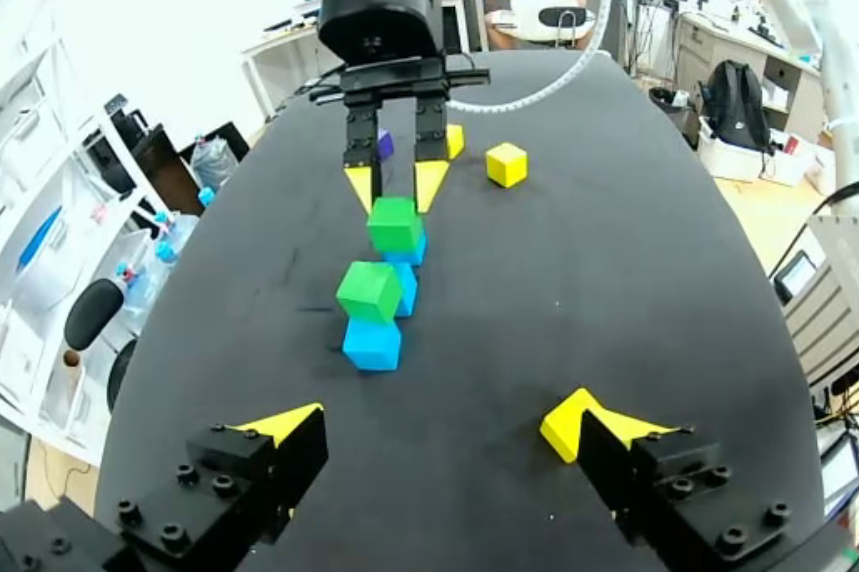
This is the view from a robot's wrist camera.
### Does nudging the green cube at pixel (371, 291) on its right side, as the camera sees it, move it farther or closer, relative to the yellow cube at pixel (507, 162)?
farther

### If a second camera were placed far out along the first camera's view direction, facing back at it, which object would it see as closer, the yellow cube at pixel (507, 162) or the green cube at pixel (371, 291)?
the yellow cube

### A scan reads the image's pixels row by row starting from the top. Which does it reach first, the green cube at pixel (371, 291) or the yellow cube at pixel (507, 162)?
the yellow cube

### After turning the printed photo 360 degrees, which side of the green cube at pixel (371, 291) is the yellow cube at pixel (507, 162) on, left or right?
right

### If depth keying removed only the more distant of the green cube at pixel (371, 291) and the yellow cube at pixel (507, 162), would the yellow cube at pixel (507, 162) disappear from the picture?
yes

